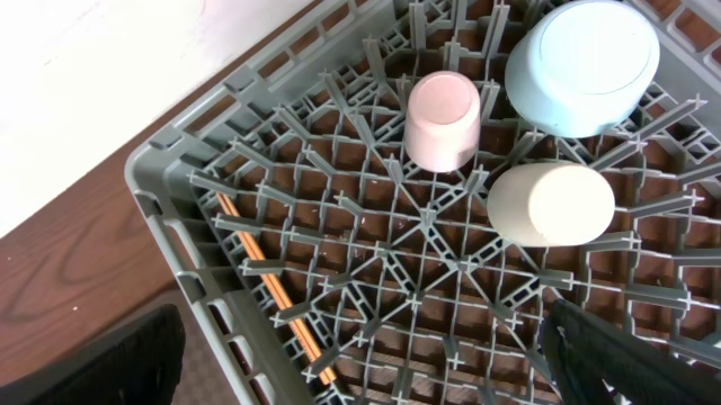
1. whats the distance to the white cup near (549,206) from the gripper fingers
Answer in inches.
8.2 inches
2. Distance between end-effector fingertips and the pink cup near (442,135) in inches?
9.1 inches
